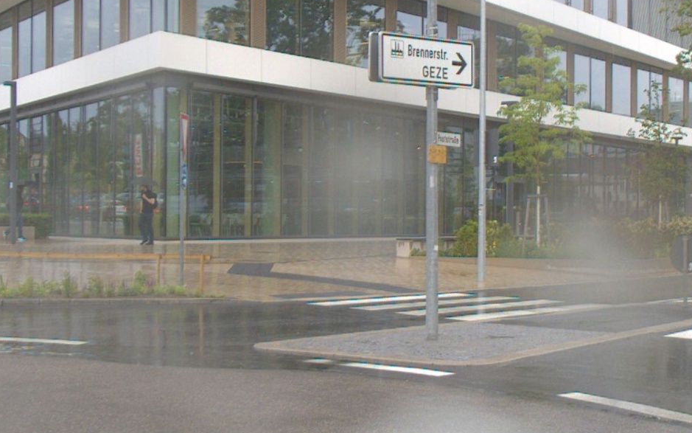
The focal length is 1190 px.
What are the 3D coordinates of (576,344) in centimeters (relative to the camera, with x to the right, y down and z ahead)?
(266, 141, 1371)

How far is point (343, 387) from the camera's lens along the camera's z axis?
34.0ft

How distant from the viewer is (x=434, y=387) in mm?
10375

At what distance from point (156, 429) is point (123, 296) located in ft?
37.4

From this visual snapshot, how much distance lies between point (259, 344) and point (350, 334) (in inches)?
58.1

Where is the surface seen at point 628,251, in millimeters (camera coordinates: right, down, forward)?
(7006, 847, 29479)

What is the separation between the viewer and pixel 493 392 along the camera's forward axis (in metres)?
10.4

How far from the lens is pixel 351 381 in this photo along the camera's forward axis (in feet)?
35.5

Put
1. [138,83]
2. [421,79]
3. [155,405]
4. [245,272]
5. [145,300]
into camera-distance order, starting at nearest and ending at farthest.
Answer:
[155,405]
[421,79]
[145,300]
[245,272]
[138,83]

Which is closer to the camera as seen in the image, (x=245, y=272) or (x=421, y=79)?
(x=421, y=79)

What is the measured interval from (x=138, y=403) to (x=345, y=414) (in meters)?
1.67

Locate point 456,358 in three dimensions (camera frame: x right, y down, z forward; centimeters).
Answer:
(114, 140, 1229)

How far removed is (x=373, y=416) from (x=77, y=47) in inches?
1493

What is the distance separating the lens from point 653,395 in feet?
33.4

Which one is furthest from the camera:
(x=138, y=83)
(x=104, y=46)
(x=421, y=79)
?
(x=104, y=46)

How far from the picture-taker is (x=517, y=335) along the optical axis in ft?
48.7

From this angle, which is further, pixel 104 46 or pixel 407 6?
pixel 407 6

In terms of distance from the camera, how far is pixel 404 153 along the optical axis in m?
48.7

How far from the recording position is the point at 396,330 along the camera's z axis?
15.1 meters

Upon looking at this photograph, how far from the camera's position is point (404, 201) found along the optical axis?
48.7 metres

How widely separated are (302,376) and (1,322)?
1125 centimetres

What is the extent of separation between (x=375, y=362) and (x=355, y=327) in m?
1.97

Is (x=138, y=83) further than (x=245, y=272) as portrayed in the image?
Yes
